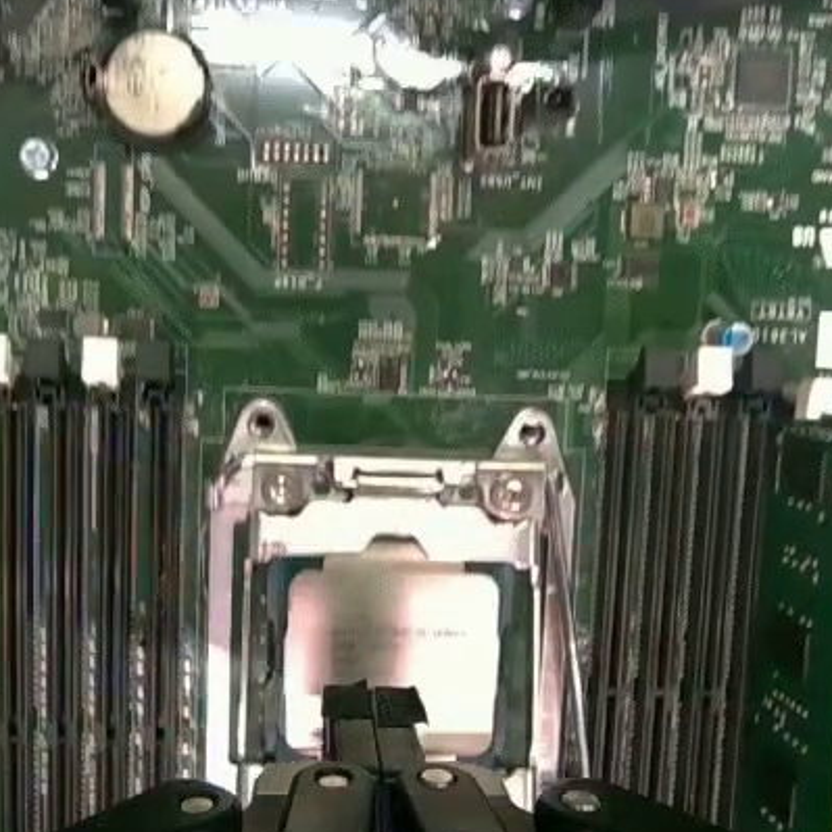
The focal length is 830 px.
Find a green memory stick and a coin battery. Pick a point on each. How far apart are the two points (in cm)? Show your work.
Green memory stick: at (801, 622), depth: about 15.8 cm
Coin battery: at (153, 88), depth: about 16.1 cm
Offset across the image: about 16.4 cm
Depth offset = 16.1 - 15.8 = 0.3 cm
Distance = sqrt(offset across the image^2 + depth offset^2) = sqrt(16.4^2 + 0.3^2) = 16.4 cm
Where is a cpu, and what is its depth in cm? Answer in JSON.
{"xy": [395, 634], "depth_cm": 16.9}
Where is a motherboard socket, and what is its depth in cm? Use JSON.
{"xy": [390, 493], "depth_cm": 16.9}
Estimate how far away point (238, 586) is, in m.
0.172
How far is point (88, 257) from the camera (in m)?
0.170
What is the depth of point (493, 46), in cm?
16.8
